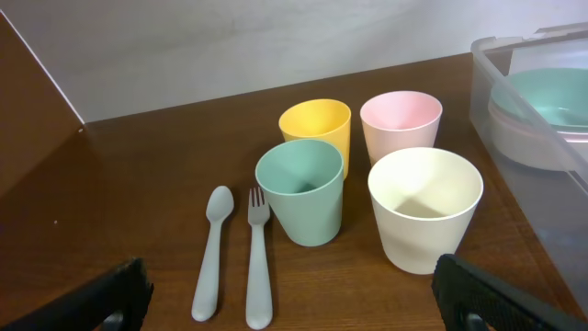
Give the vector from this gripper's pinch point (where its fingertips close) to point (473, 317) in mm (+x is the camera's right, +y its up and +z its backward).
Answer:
(50, -8, 15)

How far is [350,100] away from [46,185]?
1.769 feet

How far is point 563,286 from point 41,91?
852 mm

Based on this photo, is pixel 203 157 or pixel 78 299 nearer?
pixel 78 299

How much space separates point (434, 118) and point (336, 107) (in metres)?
0.10

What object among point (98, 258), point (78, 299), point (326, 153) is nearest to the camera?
point (78, 299)

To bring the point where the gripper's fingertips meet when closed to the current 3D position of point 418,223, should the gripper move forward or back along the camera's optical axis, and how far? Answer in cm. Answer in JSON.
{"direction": "forward", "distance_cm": 9.8}

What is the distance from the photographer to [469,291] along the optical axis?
7.8 cm

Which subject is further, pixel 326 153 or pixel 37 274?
pixel 37 274

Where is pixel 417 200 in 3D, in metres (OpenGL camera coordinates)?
(0.109, -0.031, -0.266)

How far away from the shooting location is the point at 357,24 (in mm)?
544

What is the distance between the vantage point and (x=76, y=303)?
0.212ft

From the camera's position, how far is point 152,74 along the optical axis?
61.6cm

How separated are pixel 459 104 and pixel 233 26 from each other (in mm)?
412

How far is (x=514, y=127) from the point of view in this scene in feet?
0.84

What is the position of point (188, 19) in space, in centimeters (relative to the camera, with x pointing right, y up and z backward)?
(-19.8, 27.3, -55.2)

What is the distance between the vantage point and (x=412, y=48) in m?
0.56

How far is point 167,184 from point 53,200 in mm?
196

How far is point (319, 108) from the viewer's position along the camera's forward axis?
344 millimetres

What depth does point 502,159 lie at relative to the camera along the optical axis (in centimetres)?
30.0

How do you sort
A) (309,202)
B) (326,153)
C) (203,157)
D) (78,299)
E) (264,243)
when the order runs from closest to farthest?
(78,299)
(309,202)
(326,153)
(264,243)
(203,157)

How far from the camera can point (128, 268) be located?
0.08 m

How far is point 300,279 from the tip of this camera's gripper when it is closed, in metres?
0.19

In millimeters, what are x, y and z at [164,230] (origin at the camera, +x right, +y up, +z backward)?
(-156, -76, -355)

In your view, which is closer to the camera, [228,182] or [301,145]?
[301,145]

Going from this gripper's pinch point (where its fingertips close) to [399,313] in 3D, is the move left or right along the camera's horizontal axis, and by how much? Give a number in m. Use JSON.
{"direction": "right", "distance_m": 0.081}

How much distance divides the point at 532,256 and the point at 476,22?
18.19 inches
